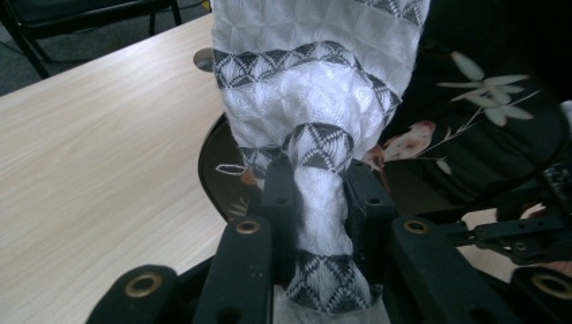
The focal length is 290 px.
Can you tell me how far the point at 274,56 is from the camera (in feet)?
0.333

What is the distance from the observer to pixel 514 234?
19.6cm

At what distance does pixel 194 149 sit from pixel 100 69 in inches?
6.70

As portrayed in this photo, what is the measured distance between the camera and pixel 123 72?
1.221 feet

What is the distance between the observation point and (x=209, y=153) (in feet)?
0.625

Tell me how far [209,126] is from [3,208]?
20.8 cm

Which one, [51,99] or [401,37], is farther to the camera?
[51,99]

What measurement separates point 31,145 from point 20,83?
99.8 cm

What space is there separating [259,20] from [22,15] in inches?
35.86

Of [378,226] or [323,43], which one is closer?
[378,226]

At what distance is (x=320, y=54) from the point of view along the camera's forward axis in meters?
0.096

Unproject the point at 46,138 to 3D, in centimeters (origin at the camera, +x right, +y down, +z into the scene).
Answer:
(-25.7, -2.6, 31.2)

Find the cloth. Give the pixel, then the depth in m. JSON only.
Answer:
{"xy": [317, 101], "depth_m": 0.090}

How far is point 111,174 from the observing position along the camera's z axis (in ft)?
0.994

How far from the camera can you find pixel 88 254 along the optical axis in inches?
10.36

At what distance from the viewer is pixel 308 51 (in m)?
0.098

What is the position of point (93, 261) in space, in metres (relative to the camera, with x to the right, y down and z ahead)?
(-0.173, 0.089, 0.261)

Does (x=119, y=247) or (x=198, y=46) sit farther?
(x=198, y=46)

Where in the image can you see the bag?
(486,135)
